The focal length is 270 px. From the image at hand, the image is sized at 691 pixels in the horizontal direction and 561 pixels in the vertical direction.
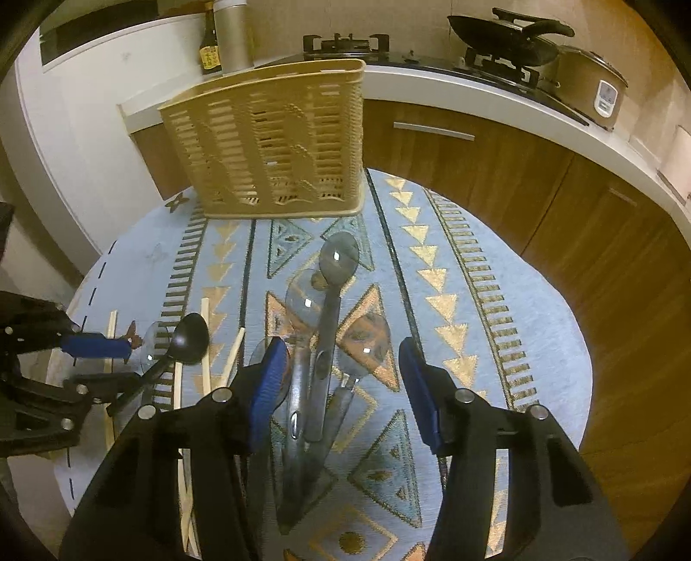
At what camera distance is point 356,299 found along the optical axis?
0.692 ft

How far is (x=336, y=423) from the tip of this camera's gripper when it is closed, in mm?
65

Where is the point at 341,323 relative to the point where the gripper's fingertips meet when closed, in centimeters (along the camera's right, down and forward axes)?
(-0.4, -0.5, 7.1)

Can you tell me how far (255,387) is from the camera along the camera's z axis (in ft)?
0.272

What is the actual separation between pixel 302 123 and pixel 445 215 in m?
0.171

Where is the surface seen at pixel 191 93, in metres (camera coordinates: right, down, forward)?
(-0.162, -0.198, 0.193)

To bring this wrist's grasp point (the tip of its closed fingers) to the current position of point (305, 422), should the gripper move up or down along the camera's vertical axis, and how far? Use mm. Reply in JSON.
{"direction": "down", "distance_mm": 58}

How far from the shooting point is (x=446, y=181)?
46.9 cm

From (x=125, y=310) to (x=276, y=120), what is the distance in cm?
24.2

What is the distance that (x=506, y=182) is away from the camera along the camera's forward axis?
43.5cm

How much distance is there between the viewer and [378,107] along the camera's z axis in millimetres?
366

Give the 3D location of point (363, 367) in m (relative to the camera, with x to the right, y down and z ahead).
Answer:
(0.013, 0.061, 0.180)

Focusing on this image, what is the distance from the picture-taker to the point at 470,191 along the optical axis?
475 millimetres

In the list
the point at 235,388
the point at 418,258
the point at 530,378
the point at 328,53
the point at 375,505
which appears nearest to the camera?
the point at 235,388

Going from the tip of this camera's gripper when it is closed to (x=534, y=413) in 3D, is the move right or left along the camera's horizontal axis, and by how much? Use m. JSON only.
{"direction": "right", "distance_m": 0.060}

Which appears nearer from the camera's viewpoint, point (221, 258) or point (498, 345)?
point (498, 345)

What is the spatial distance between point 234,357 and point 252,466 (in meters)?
0.084

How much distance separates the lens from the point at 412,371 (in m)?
0.099

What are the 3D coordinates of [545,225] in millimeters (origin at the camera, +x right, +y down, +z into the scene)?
(470, -130, 485)

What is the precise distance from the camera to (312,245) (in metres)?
0.245

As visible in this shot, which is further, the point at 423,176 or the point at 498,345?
the point at 423,176

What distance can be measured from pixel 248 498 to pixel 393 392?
0.129 m

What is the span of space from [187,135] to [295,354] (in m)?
0.217

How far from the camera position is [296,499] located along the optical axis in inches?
5.01

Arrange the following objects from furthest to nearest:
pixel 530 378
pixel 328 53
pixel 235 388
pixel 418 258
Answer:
pixel 328 53, pixel 418 258, pixel 530 378, pixel 235 388

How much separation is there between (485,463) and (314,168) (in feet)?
0.766

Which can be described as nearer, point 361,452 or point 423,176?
point 361,452
